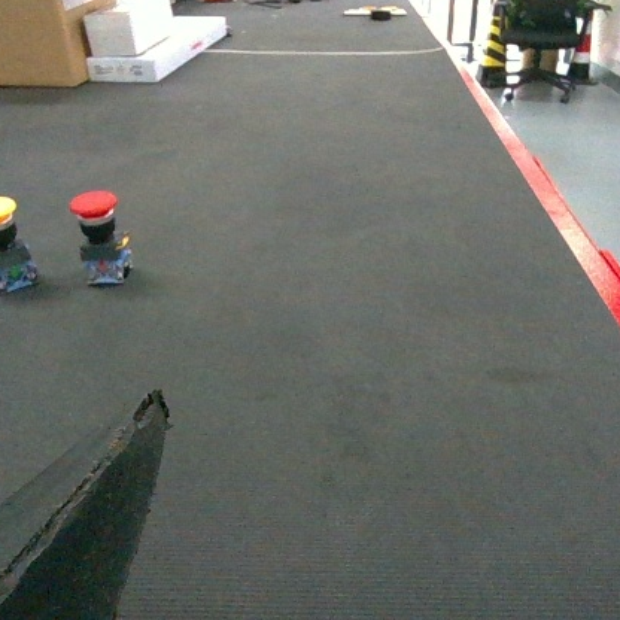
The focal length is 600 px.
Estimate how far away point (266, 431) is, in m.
0.382
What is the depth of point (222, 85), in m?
1.152
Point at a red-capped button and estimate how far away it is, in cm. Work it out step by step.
Location: (94, 203)
Edge pixels: (71, 208), (116, 201)
Size in pixels = √((116 − 71)² + (208 − 201)²) = 46 px
Actual size ≈ 3.6 cm
Distance = focal length × actual size ÷ size in pixels = 600 × 3.6 ÷ 46 = 47.0 cm
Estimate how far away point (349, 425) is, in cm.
38.7
